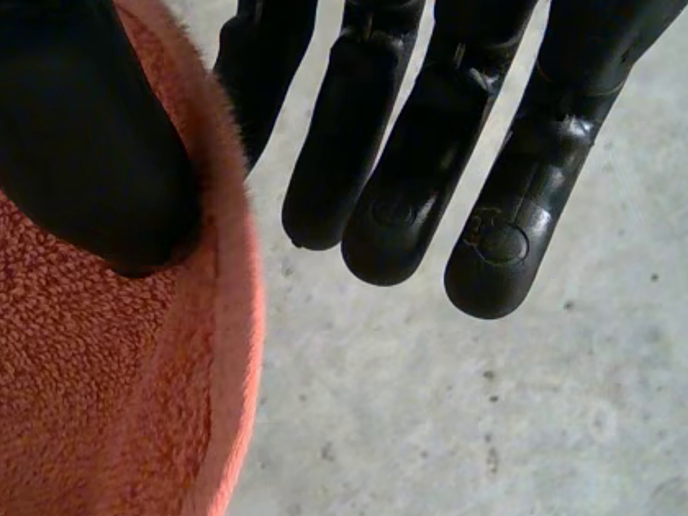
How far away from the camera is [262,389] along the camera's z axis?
1.787ft

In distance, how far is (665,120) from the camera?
81.5 centimetres

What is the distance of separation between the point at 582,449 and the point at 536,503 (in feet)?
0.260

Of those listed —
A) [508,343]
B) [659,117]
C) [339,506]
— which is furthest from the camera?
[659,117]

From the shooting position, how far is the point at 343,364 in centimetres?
57.7

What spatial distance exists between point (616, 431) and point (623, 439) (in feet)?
0.040

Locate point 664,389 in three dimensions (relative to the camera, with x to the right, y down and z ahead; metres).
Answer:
(0.352, 0.146, 0.732)

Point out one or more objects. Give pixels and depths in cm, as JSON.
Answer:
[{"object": "grey floor", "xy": [557, 503], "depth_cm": 64.5}]

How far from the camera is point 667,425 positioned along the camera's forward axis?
2.374 ft

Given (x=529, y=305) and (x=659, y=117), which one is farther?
(x=659, y=117)

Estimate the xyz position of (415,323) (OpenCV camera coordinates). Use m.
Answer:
(0.066, 0.063, 0.616)

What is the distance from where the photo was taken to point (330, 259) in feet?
1.941

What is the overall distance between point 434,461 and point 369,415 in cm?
8.0

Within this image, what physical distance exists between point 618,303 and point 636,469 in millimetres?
177

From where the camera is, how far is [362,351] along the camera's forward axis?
58.8 centimetres

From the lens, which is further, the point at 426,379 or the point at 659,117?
the point at 659,117

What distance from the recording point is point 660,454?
0.712 m

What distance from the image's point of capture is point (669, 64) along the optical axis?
2.752ft
